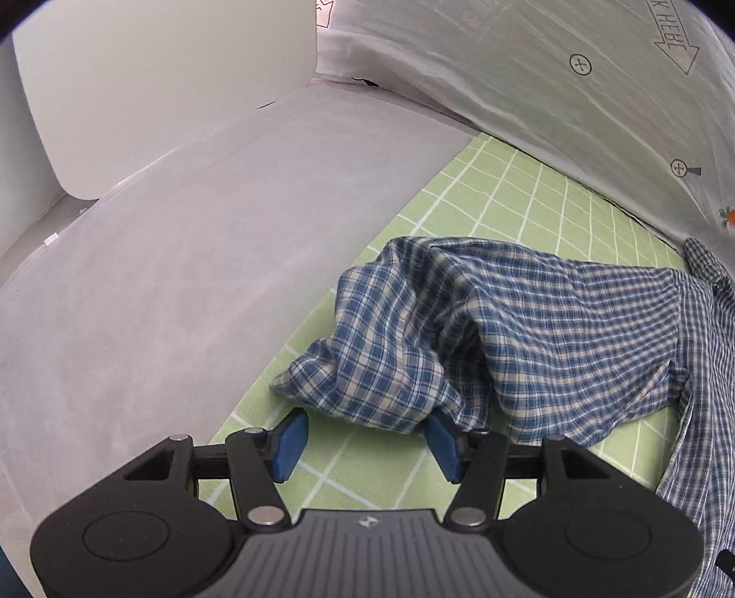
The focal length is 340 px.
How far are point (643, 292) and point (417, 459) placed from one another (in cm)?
26.6

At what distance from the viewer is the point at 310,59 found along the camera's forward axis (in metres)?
0.368

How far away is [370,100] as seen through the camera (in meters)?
0.394

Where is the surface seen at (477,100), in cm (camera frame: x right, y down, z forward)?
(15.0, -31.8, 36.7)

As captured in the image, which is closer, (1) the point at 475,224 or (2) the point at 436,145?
(1) the point at 475,224

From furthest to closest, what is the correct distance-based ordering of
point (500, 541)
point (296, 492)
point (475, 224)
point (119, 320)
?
point (475, 224)
point (119, 320)
point (296, 492)
point (500, 541)

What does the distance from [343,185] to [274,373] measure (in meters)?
0.184

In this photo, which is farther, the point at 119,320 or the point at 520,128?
the point at 520,128

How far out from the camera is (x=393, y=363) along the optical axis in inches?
5.73

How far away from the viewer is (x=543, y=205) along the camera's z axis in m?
0.312

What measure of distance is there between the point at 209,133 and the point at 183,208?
0.142 m

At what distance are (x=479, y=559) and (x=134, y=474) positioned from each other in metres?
0.083

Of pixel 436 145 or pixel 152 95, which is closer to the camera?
pixel 152 95

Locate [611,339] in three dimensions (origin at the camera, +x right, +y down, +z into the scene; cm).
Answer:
(19.2, 0.2, 22.1)

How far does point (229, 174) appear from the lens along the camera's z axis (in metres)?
0.273

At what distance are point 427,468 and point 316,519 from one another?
12.1 cm

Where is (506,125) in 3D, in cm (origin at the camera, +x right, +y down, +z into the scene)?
(18.8, -28.4, 37.3)

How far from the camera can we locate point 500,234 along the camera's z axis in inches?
10.71

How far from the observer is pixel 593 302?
0.236 m

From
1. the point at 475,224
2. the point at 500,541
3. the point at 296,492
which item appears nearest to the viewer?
the point at 500,541

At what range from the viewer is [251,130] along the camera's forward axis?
32.0 centimetres

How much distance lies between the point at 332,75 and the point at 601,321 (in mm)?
499

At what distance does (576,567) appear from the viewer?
0.040m
